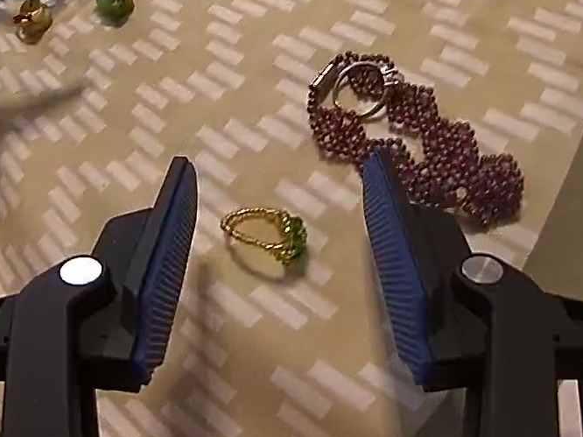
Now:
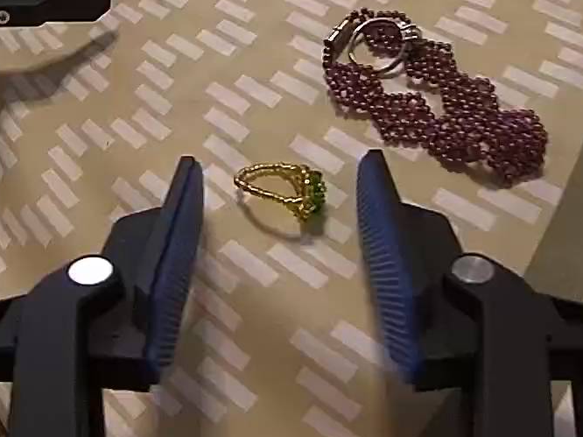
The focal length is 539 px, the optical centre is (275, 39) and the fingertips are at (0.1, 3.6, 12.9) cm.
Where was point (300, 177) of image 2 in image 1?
[282, 223]
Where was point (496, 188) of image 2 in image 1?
[473, 232]
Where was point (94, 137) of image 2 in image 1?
[90, 179]
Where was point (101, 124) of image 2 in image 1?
[97, 166]
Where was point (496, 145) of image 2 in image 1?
[473, 192]
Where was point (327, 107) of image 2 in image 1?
[311, 151]
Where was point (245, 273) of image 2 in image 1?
[230, 314]
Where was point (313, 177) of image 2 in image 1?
[294, 224]
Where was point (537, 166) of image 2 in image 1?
[513, 212]
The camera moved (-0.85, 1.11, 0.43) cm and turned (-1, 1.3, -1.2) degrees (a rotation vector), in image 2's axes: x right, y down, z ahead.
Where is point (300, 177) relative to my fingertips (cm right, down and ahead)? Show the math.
Same point in image 1: (282, 223)
Lens distortion: too large to triangulate
Estimated depth: about 13.5 cm
Right of the camera = (x - centre x) * depth / focal length = (300 - 275) * 13.5 / 539 = 0.6 cm
Down from the camera = (y - centre y) * depth / focal length = (177 - 39) * 13.5 / 539 = 3.5 cm
From the fingertips = (right, down, depth) - fingertips = (0.6, 3.5, 13.5) - (0.1, 3.6, 12.9) = (0.5, -0.1, 0.6) cm
If I closed now, would that point be between the fingertips? maybe
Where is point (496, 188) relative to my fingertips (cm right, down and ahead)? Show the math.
Same point in image 1: (473, 232)
Lens distortion: noticeable, but triangulation still works here
Without the rotation = (473, 232) rotated by (1, -1.3, 1.2) degrees = (454, 224)
Shift in x = 454 - 496 = -42 px
Pixels from centre = 454 - 275 = 179 px
Depth = (focal length * move right - pixels from centre * move ahead) / shift = (539 * (-0.85) - 179 * 0.43) / (-42) = (-458.15 - 76.97) / (-42) = -535.12 / (-42) = 12.7 cm
Right of the camera: about 5.7 cm
Down from the camera: about 3.9 cm
From the fingertips = (right, down, depth) - fingertips = (5.7, 3.9, 12.7) - (0.1, 3.6, 12.9) = (5.6, 0.3, -0.2) cm
If I closed now, would that point be between the fingertips? no
